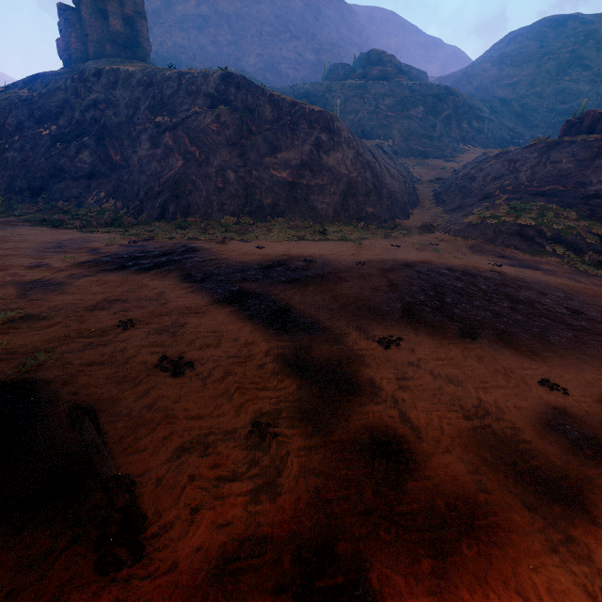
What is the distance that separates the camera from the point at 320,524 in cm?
388

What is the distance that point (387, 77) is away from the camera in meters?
56.0

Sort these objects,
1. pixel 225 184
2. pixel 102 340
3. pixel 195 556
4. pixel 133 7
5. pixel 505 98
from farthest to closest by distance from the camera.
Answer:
pixel 505 98
pixel 133 7
pixel 225 184
pixel 102 340
pixel 195 556

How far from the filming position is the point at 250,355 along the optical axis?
287 inches

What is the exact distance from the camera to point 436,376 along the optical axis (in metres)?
6.89

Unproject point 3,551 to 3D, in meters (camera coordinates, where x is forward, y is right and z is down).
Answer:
(3.43, -3.39, 2.86)

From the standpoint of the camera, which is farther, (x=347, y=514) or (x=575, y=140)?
(x=575, y=140)

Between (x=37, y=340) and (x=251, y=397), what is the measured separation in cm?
582

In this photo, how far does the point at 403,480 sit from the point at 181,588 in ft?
10.2

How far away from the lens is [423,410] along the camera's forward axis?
230 inches

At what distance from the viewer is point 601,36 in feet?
191

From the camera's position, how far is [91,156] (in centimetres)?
2734

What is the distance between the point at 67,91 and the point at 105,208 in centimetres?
1816

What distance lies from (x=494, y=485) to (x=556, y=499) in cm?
80

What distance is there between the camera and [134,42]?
43.3 meters

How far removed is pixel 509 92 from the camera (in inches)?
2437

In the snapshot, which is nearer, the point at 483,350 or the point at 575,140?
the point at 483,350

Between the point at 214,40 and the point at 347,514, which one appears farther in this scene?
the point at 214,40

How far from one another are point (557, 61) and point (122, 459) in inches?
3557

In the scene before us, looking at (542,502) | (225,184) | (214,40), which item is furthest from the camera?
(214,40)

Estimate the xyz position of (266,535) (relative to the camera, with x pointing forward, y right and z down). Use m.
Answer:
(3.71, -0.42, 2.90)

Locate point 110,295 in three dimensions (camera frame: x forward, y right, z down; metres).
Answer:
(10.13, -6.41, -0.17)

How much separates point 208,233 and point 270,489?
1853 centimetres
